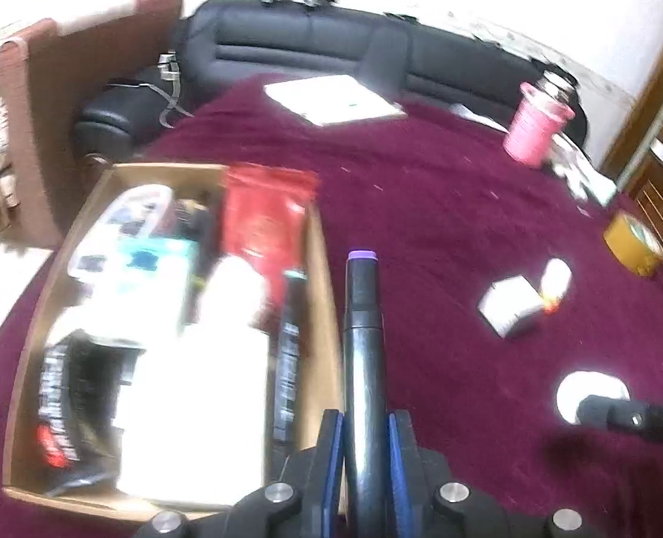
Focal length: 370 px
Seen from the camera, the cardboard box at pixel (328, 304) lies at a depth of 10.0 inches.
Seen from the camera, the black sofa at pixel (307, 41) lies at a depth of 51.8 inches.
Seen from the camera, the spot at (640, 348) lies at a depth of 13.1 inches.
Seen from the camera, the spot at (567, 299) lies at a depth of 14.3 inches.
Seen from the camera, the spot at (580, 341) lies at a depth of 12.7 inches.
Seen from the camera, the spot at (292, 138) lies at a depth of 19.6 inches.
